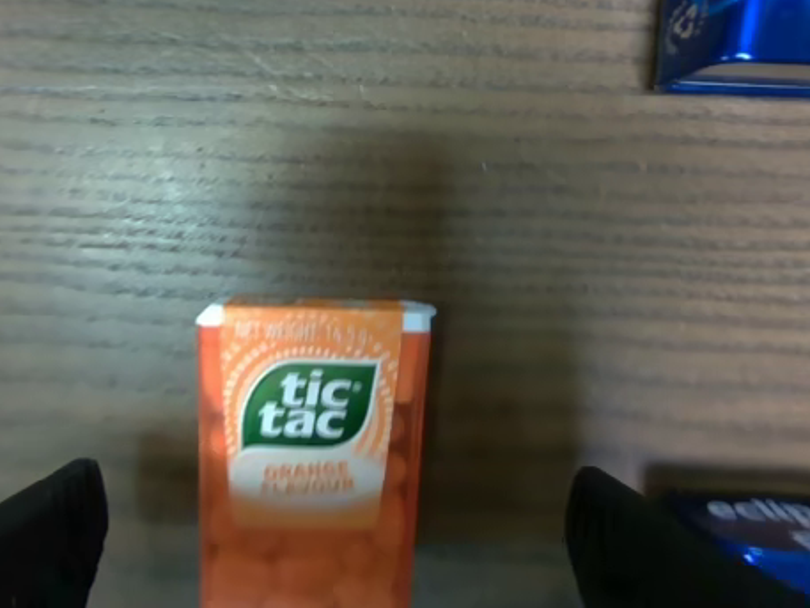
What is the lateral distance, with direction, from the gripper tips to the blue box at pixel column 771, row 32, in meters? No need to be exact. Right 0.07 meters.
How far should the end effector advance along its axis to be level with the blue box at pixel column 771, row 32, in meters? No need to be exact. Roughly 0.03 meters.
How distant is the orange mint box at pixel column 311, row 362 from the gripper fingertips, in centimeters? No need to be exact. Roughly 3 centimeters.
